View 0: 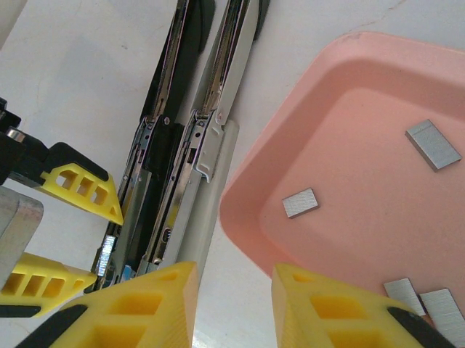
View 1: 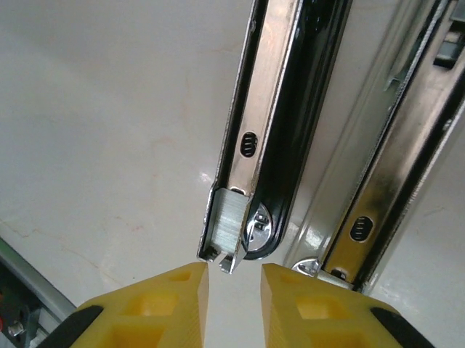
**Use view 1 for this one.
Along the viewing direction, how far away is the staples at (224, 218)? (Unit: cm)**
10.7

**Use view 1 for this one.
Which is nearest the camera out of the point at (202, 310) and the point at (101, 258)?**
point at (202, 310)

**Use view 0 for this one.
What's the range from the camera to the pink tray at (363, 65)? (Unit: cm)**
16.0

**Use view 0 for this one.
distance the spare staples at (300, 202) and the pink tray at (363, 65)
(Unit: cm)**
8.6

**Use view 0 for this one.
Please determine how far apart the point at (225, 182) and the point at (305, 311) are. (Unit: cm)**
15.1

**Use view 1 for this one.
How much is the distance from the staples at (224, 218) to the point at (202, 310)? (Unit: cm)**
3.5

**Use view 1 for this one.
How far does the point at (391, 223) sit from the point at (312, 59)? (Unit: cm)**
6.3

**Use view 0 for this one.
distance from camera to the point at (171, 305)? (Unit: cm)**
6.5

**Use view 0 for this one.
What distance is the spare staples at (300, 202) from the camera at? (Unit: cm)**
17.3

